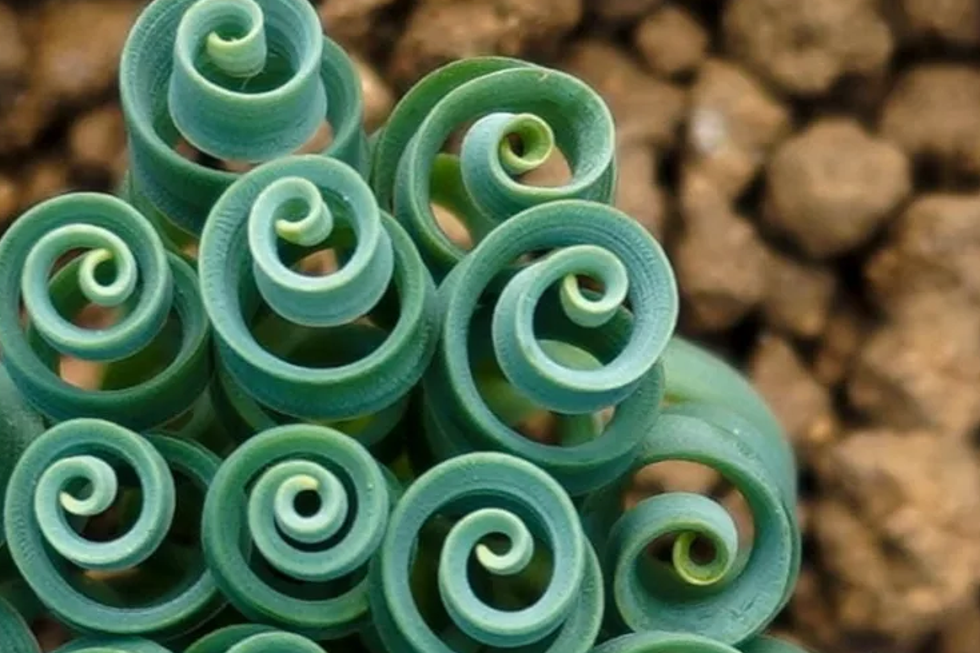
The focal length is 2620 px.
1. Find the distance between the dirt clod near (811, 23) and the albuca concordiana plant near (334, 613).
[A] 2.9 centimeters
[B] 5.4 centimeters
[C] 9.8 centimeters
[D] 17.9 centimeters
C
